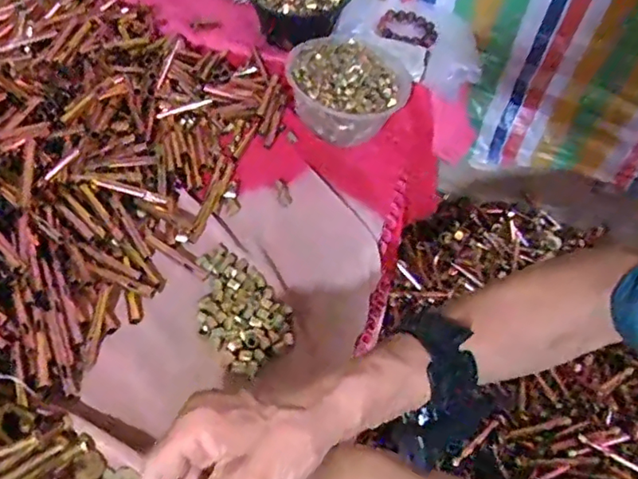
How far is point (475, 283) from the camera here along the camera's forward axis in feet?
3.626

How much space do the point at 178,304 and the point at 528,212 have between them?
924 millimetres

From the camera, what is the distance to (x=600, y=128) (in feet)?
3.498

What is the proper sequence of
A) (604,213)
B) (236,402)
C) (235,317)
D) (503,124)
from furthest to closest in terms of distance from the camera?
(604,213) > (503,124) > (235,317) > (236,402)

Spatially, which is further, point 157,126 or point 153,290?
point 157,126

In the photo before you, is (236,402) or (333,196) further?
(333,196)

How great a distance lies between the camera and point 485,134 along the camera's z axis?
1.166m

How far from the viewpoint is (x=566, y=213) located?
4.078ft

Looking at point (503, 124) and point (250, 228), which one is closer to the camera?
point (250, 228)

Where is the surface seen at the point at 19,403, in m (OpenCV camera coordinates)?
(-0.259, 0.142, 0.475)

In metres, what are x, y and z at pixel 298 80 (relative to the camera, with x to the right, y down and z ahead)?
(-0.027, -0.205, 0.727)

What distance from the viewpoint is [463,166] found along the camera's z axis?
1.178 m

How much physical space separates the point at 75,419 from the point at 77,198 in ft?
0.832

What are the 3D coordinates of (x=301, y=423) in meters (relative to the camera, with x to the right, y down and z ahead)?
(-0.011, 0.110, 0.340)

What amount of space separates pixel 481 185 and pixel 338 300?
2.279 feet

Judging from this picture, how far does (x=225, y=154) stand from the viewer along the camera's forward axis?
742 mm

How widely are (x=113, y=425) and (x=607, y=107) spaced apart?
0.956 metres

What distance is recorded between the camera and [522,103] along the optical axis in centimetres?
106.2

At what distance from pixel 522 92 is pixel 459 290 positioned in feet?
1.240

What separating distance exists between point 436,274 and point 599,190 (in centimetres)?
38.4

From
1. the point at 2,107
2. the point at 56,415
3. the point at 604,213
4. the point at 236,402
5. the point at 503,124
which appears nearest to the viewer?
the point at 236,402

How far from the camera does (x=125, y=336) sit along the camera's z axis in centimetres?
54.6

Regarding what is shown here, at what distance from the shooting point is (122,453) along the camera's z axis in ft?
1.547
